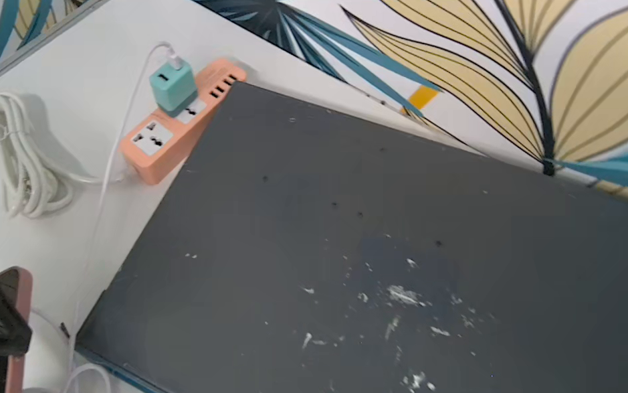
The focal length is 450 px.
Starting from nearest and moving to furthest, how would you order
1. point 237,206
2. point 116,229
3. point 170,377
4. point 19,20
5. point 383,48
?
point 170,377 → point 237,206 → point 116,229 → point 383,48 → point 19,20

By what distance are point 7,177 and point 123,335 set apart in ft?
0.760

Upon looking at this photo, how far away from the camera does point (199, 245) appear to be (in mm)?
384

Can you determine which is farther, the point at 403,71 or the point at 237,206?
the point at 403,71

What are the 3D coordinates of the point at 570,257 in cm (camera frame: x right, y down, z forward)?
(20.6, 4.4, 39.6)

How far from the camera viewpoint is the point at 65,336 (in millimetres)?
382

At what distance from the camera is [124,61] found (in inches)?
21.75

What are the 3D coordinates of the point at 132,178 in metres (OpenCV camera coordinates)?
(-0.197, -0.019, 0.465)

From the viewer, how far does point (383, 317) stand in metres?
0.364

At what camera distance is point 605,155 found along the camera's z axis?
444mm

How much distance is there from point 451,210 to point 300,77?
241 millimetres

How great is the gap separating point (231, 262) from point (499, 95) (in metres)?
0.301

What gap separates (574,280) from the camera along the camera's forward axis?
0.385m

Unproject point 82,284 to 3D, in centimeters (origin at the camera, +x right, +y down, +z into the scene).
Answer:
(-21.8, 7.6, 40.6)

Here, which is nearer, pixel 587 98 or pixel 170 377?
pixel 170 377

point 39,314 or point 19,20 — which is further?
point 19,20

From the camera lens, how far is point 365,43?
50.5cm

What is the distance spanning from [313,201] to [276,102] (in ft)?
0.383

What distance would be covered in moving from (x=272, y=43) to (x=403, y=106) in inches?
7.70

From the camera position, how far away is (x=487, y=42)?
428 mm

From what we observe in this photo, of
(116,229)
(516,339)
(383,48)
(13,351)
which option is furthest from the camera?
(383,48)

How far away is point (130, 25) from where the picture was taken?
0.589 m

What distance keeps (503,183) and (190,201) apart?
284 mm
